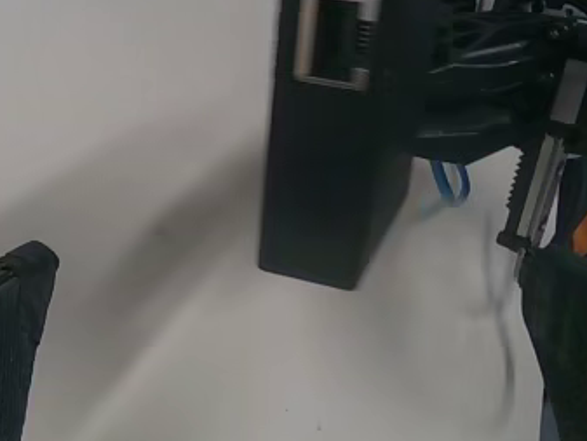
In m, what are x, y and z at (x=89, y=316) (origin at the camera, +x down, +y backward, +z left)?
(0.025, -0.177, 0.054)

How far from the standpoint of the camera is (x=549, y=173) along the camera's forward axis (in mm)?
217

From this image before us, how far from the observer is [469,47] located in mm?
176

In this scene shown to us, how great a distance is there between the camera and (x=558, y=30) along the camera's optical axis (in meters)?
0.191

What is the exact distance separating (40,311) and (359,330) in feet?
0.576

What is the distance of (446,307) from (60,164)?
19.0cm

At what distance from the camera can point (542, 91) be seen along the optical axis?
19.4cm

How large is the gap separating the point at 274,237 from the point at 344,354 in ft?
0.370

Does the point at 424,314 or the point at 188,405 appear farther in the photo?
the point at 424,314

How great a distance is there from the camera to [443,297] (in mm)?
323

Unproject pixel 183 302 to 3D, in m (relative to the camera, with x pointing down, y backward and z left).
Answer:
(0.024, -0.204, 0.033)

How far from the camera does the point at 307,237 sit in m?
0.135

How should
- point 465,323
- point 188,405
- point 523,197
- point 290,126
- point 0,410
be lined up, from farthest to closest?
1. point 465,323
2. point 523,197
3. point 188,405
4. point 290,126
5. point 0,410

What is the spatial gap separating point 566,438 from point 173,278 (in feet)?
0.450

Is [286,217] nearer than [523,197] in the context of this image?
Yes

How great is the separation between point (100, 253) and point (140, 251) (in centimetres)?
1.5

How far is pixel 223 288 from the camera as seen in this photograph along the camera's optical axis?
22.0 centimetres

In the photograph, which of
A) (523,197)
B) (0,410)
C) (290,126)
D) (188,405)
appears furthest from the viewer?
(523,197)

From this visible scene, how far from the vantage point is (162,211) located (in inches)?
8.74

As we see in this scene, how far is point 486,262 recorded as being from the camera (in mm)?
384

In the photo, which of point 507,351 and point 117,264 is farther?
point 507,351

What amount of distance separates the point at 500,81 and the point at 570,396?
11.0 centimetres

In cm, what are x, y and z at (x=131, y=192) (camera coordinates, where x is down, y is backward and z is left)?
(-0.9, -21.7, 5.2)
